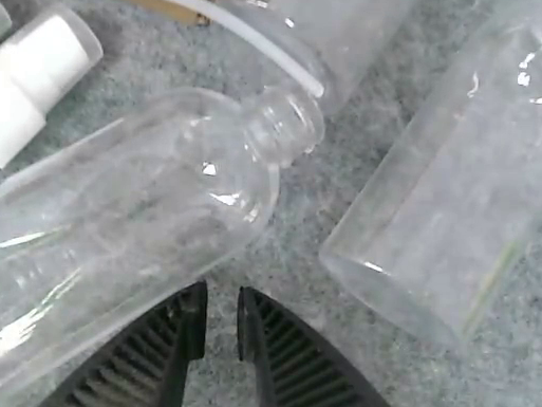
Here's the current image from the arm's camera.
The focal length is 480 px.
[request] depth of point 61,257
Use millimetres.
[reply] about 130 mm
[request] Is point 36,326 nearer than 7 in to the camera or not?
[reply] yes
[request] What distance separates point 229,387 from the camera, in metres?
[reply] about 0.135 m
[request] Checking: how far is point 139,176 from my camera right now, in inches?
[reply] about 5.4 in
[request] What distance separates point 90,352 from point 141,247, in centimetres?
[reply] about 3.2 cm
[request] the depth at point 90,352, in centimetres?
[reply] about 12.9 cm
